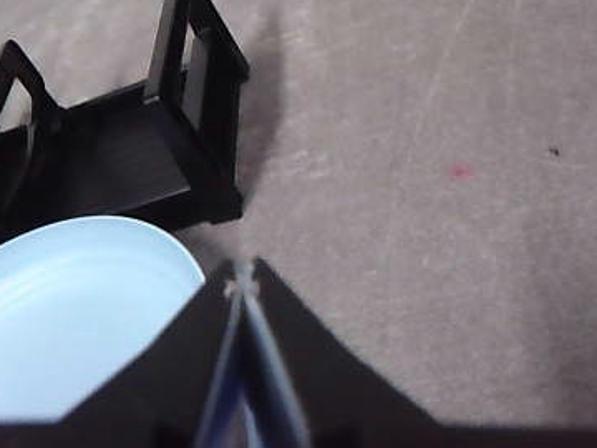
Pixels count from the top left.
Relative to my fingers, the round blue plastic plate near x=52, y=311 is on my left.
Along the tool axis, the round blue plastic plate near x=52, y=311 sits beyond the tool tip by one hundred eighty-nine millimetres.
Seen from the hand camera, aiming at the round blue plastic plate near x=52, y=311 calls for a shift down.
